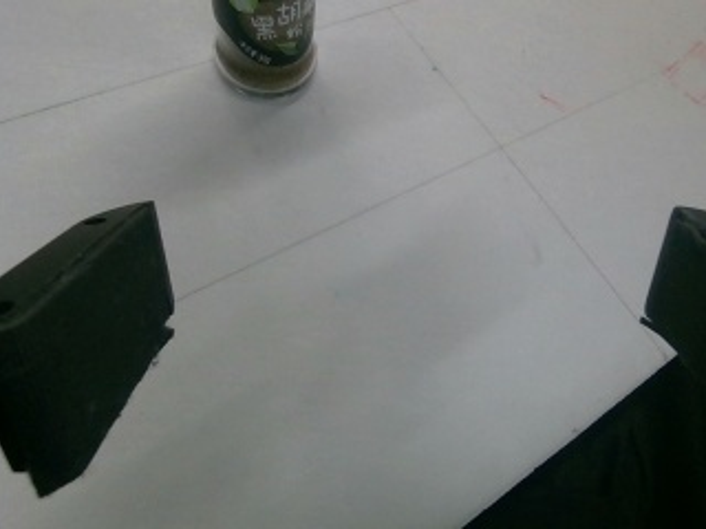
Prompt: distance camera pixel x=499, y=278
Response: 178 mm

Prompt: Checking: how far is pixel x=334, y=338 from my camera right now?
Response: 161 mm

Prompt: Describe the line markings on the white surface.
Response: Thin, straight dark lines cross each other on the white surface.

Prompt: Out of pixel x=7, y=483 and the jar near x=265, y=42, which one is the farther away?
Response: the jar near x=265, y=42

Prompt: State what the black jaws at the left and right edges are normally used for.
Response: Gripping and holding objects

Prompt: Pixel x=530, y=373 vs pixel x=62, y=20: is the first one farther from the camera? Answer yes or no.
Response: no

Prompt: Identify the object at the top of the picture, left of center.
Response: It is a small glass jar of seasoning with a dark label.

